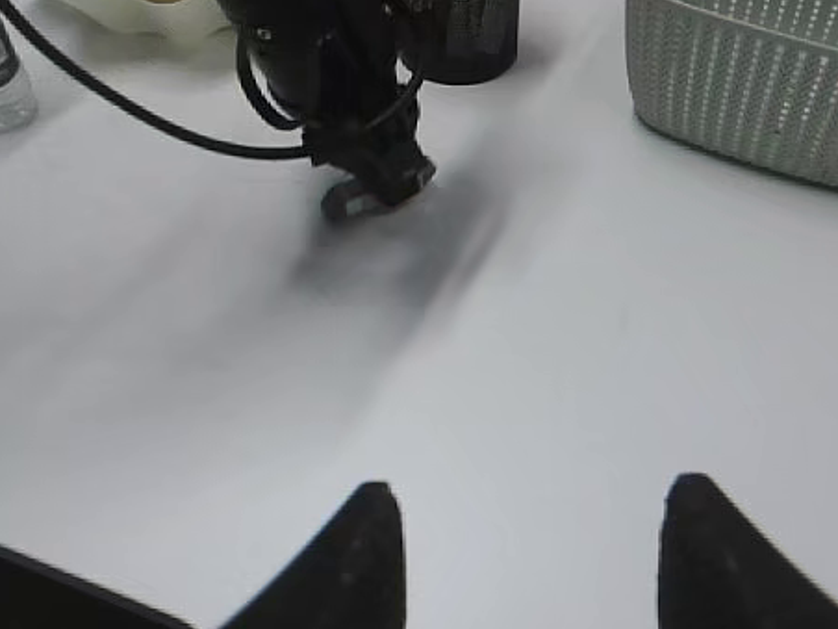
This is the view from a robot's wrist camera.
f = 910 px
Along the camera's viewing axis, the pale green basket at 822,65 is 44.0 cm out.
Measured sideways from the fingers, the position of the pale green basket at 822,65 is 14.3 cm right.
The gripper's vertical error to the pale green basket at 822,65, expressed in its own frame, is 2.1 cm up.
